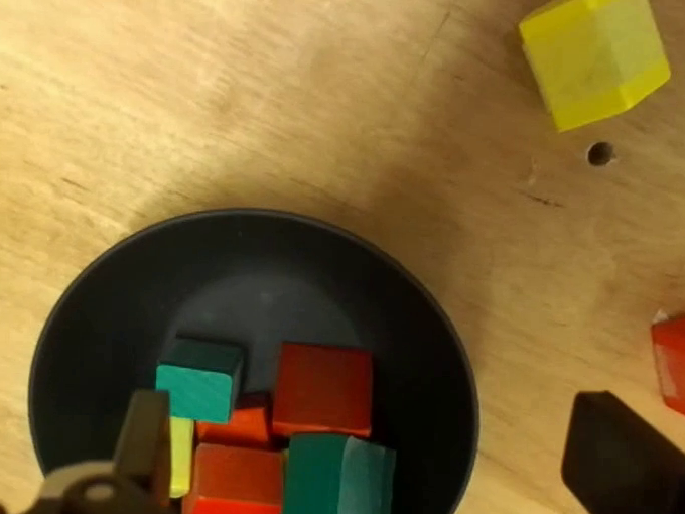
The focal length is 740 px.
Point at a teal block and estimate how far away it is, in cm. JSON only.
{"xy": [197, 371], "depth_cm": 30.3}
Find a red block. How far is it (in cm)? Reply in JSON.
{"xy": [323, 374], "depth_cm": 31.5}
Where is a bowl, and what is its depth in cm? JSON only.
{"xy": [256, 278], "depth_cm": 32.2}
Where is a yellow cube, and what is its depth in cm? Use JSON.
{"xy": [591, 41], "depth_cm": 24.4}
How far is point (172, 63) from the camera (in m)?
0.297
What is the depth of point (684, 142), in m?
0.287
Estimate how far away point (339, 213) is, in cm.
31.2
